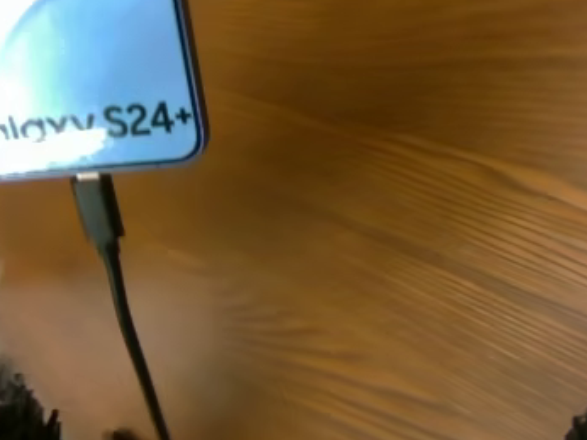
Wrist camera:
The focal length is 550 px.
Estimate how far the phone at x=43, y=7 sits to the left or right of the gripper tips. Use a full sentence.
Lining my fingers up with the phone at x=43, y=7 takes a sideways move of 7.3 cm left.
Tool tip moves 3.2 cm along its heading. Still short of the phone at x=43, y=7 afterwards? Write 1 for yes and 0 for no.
1
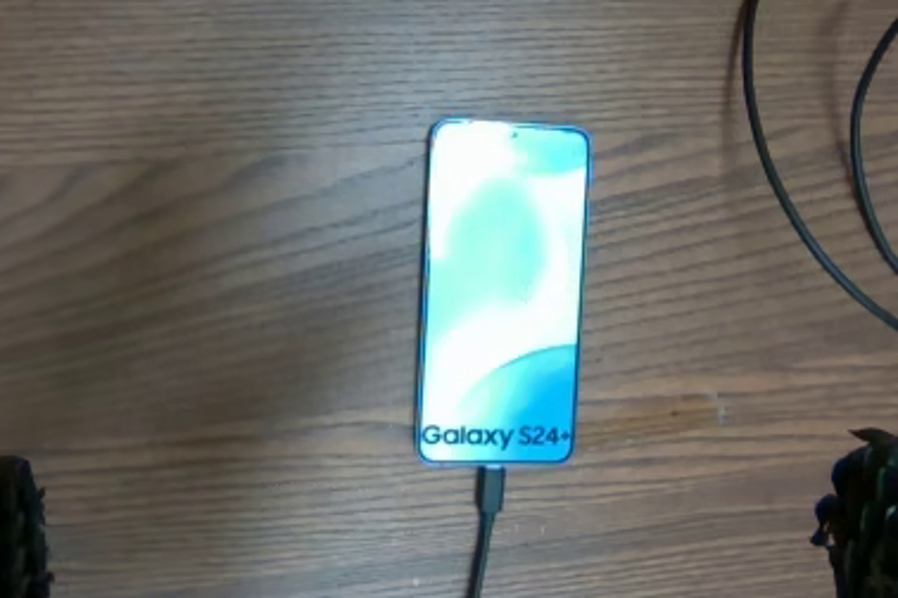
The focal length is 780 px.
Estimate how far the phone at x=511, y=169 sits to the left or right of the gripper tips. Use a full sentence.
Lining my fingers up with the phone at x=511, y=169 takes a sideways move of 4.4 cm right.
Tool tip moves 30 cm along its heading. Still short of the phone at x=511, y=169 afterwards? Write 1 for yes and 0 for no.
0
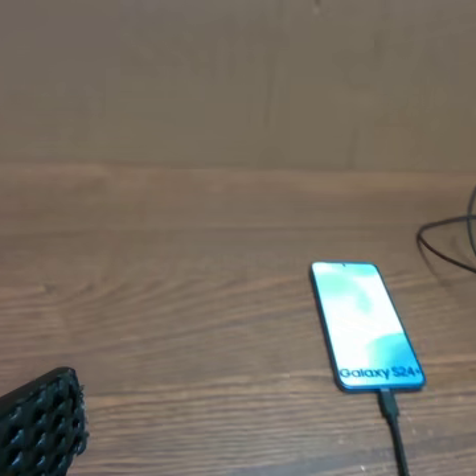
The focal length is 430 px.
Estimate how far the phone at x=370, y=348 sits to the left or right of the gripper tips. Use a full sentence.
Lining my fingers up with the phone at x=370, y=348 takes a sideways move of 7.0 cm right.
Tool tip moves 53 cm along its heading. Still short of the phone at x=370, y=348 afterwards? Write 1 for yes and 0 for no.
0
